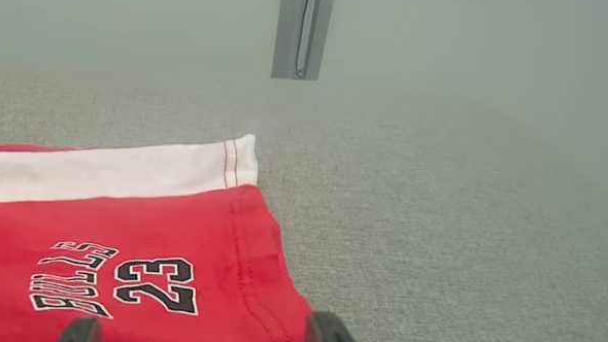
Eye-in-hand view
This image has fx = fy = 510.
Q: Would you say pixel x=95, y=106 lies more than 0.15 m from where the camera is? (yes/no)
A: Yes
